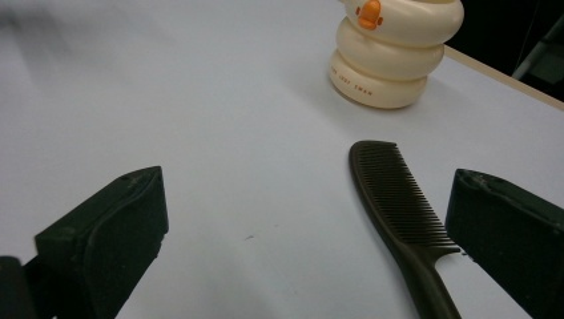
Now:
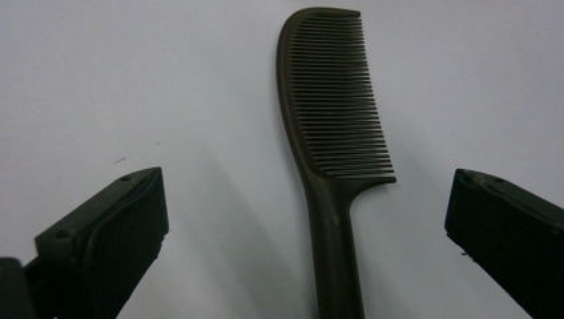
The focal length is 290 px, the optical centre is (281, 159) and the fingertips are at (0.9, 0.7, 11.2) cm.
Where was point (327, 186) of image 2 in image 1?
[413, 252]
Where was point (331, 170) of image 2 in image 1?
[413, 241]
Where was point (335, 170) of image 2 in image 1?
[415, 241]
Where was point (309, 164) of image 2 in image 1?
[395, 235]
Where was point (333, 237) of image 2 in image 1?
[429, 284]
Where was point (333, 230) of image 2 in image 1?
[428, 280]
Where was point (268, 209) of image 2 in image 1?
[369, 273]
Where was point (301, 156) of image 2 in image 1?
[387, 230]
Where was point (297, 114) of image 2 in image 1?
[376, 202]
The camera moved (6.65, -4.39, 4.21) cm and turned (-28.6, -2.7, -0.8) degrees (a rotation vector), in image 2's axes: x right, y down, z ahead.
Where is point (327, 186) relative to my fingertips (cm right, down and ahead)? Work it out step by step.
Match in image 1: (413, 252)
Lens distortion: small
With the camera's turn undone = (413, 252) rotated by (28.6, 2.7, 0.8) degrees = (425, 106)
Shift in x = 425 − 327 = 98 px
Pixels from centre = 425 − 281 = 144 px
Depth = (focal length × move right − pixels from centre × move ahead) ÷ shift = (290 × 6.65 − 144 × 4.21) ÷ 98 = (1928.5 − 606.24) ÷ 98 = 1322.26 ÷ 98 = 13.5 cm
Right of the camera = (x − centre x) × depth ÷ focal length = (327 − 281) × 13.5 ÷ 290 = 2.1 cm
Down from the camera = (y − centre y) × depth ÷ focal length = (186 − 159) × 13.5 ÷ 290 = 1.3 cm
Offset = (right, down, depth) − fingertips = (2.1, 1.3, 13.5) − (0.9, 0.7, 11.2) = (1.2, 0.6, 2.3) cm
Between the fingers? no
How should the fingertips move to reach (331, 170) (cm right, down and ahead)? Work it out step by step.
Match in image 1: (413, 241)
Lens distortion: small
With the camera's turn undone = (413, 241) rotated by (28.6, 2.7, 0.8) degrees = (428, 95)
Shift in x = 428 − 331 = 97 px
Pixels from centre = 428 − 281 = 147 px
Depth = (focal length × move right − pixels from centre × move ahead) ÷ shift = (290 × 6.65 − 147 × 4.21) ÷ 97 = (1928.5 − 618.87) ÷ 97 = 1309.63 ÷ 97 = 13.5 cm
Right of the camera = (x − centre x) × depth ÷ focal length = (331 − 281) × 13.5 ÷ 290 = 2.3 cm
Down from the camera = (y − centre y) × depth ÷ focal length = (170 − 159) × 13.5 ÷ 290 = 0.5 cm
Offset = (right, down, depth) − fingertips = (2.3, 0.5, 13.5) − (0.9, 0.7, 11.2) = (1.4, -0.2, 2.3) cm
Between the fingers? no
